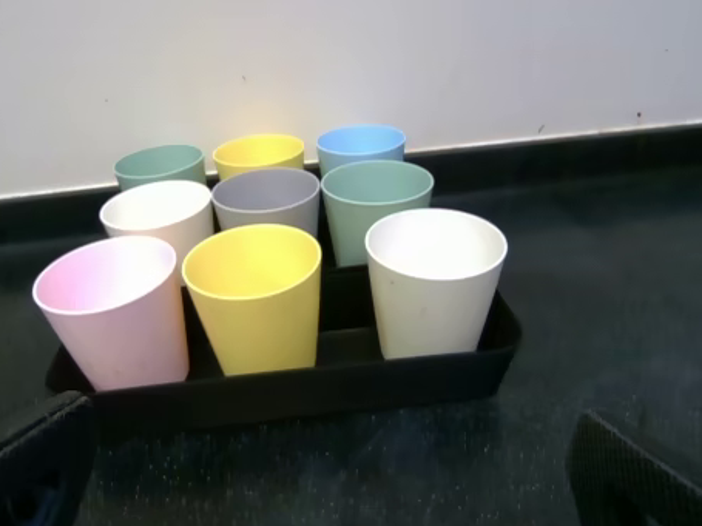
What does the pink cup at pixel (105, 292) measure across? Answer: About 70 millimetres
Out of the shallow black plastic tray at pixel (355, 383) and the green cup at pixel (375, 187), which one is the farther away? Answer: The green cup
